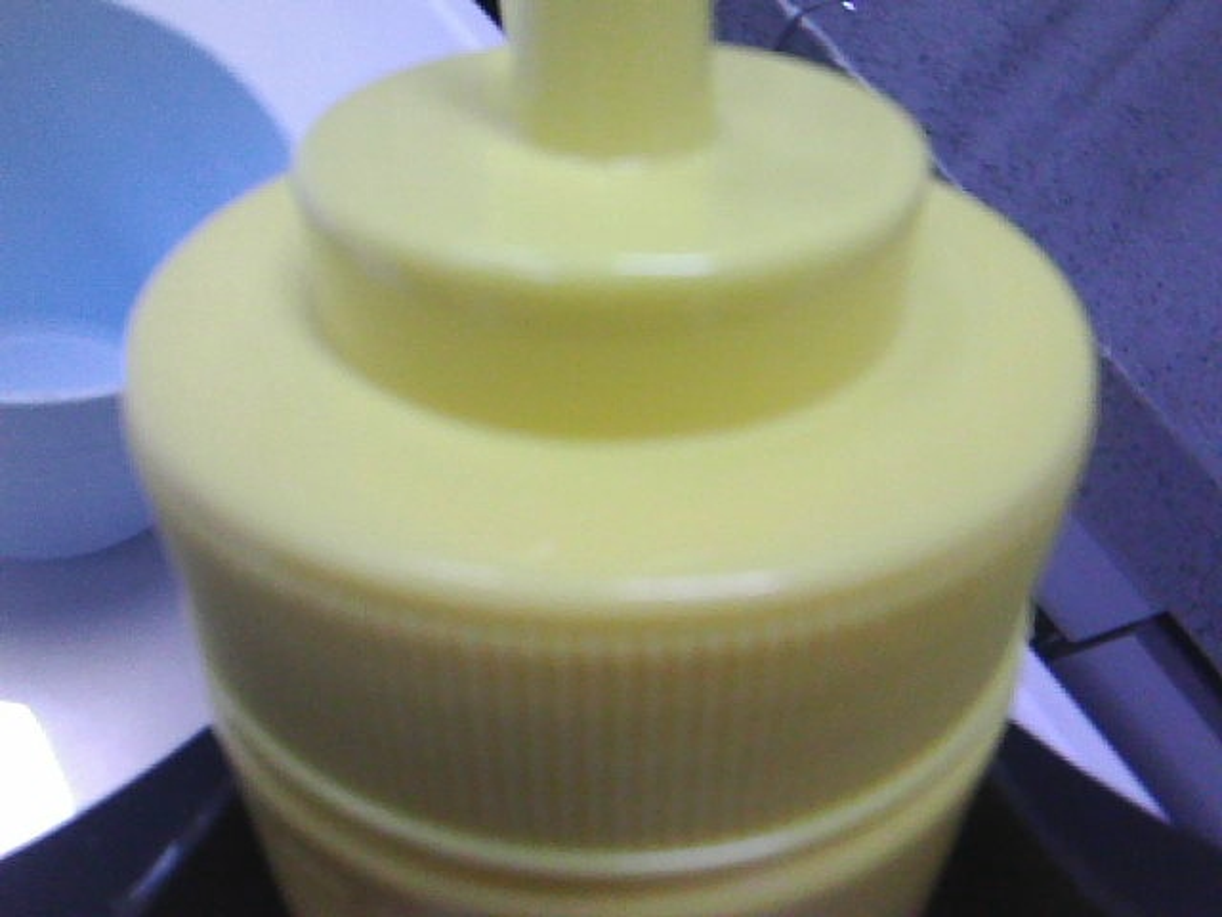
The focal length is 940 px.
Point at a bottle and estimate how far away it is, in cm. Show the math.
Position in the image: (613, 438)
Endpoints: (140, 458), (1081, 458)
Apparent size = 1081 - 140 = 941 px
Physical size ~ 6.6 cm
Depth = focal length * physical size / apparent size = 940 * 6.6 / 941 = 6.6 cm
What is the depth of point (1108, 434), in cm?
28.8
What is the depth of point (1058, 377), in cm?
7.1
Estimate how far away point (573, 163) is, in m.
0.07
